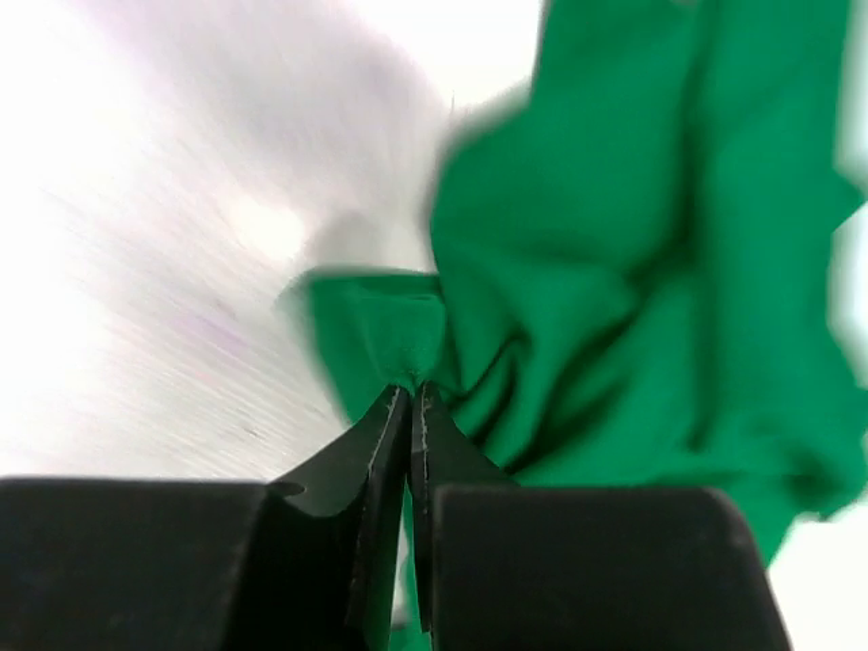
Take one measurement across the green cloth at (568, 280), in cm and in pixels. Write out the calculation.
True size ~ 20.1 cm
Edges: (304, 280), (826, 280)
Size in the image = 826 - 304 = 522 px
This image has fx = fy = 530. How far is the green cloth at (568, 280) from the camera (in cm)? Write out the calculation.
Distance from the camera = focal length * true size / size in the image = 530 * 20.1 / 522 = 20.4 cm
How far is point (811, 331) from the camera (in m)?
0.199
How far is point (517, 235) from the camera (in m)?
0.196
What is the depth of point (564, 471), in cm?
20.2
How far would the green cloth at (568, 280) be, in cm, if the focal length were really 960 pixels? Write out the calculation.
Distance from the camera = focal length * true size / size in the image = 960 * 20.1 / 522 = 37.0 cm
